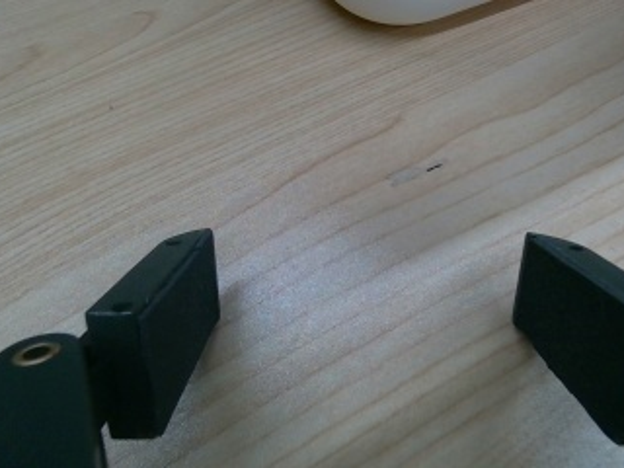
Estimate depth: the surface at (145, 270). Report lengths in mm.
75 millimeters
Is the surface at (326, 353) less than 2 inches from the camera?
No
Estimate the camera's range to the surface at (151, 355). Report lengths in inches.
2.5 inches
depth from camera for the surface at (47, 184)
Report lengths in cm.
12.5 centimeters
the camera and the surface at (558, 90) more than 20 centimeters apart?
No
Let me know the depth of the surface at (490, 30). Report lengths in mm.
154 millimeters
